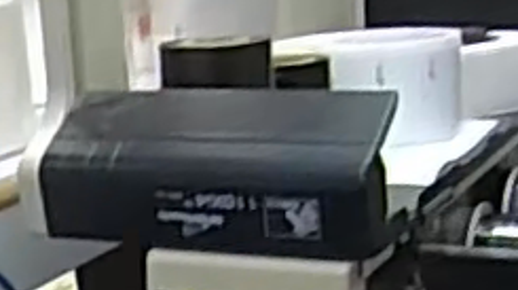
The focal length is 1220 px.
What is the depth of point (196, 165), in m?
0.509
